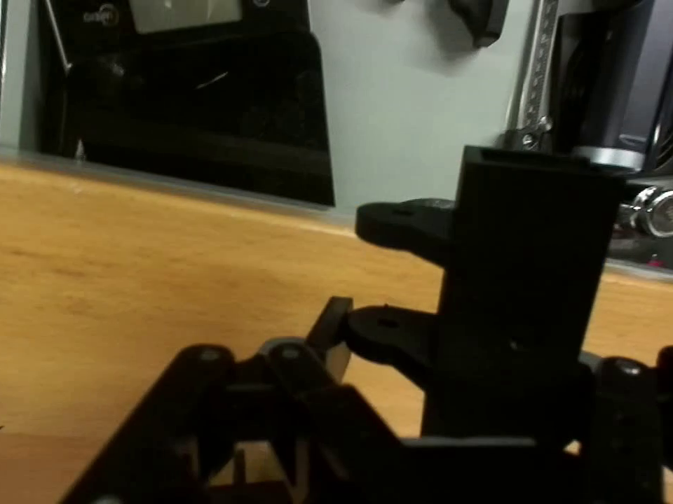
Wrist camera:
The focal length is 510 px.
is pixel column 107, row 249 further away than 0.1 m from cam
Yes

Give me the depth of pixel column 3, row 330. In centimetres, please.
20.9 cm

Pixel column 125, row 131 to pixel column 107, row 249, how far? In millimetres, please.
113 mm

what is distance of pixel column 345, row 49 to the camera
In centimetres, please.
36.2 cm

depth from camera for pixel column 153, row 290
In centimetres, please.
22.1 cm

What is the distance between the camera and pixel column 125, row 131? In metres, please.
0.296 m

